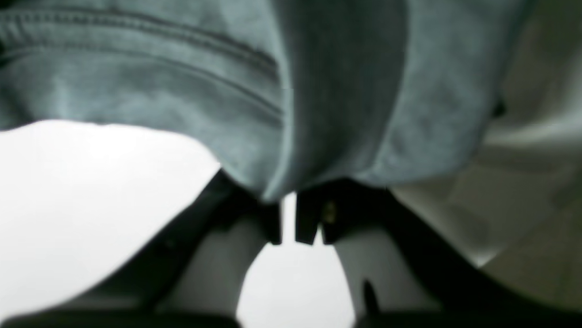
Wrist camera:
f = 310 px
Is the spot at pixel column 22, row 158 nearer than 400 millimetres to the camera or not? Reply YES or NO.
YES
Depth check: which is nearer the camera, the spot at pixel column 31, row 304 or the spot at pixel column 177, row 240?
the spot at pixel column 177, row 240
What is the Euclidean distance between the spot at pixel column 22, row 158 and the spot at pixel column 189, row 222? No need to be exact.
168 millimetres
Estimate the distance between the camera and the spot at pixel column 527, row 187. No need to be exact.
134 millimetres
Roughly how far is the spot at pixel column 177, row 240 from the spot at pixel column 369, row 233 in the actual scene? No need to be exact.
43 millimetres
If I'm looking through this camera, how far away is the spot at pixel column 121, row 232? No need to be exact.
189 millimetres
